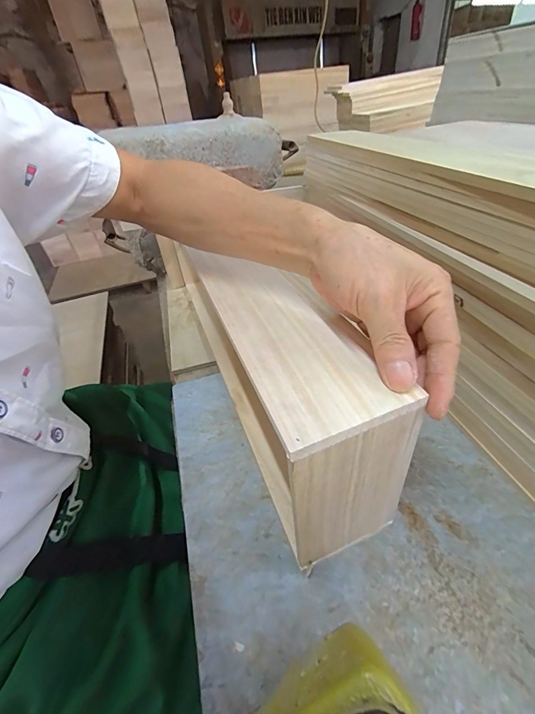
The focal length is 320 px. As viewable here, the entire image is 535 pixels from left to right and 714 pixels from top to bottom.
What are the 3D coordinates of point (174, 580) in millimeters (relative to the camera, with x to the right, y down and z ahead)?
(-98, 235, 361)

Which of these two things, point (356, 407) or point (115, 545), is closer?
point (356, 407)

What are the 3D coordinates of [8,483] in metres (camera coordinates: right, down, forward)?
(-0.183, 0.088, 0.243)

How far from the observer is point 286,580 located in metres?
0.269

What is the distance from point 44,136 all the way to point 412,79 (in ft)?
4.184

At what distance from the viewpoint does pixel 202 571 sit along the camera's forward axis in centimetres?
28.1

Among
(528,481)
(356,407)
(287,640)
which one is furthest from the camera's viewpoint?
(528,481)

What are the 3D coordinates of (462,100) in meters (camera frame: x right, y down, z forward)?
(0.392, -0.513, 0.601)

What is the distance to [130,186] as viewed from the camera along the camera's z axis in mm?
291

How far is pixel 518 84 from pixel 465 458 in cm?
62.0

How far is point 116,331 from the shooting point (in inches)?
52.65

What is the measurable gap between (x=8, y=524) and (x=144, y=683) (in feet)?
0.645

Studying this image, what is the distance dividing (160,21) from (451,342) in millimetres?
2634

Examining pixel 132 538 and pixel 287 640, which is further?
pixel 132 538

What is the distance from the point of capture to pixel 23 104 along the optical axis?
9.18 inches

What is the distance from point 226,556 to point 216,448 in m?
0.110

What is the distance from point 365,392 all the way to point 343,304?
57 millimetres

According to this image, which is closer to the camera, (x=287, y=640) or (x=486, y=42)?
(x=287, y=640)

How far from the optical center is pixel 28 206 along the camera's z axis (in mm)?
257

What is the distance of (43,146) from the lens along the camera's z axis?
236mm

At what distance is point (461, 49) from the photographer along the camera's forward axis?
584mm

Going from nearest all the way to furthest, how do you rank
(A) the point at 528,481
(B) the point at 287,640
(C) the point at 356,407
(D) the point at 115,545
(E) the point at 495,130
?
(C) the point at 356,407 < (B) the point at 287,640 < (A) the point at 528,481 < (D) the point at 115,545 < (E) the point at 495,130

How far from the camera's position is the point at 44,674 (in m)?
0.285
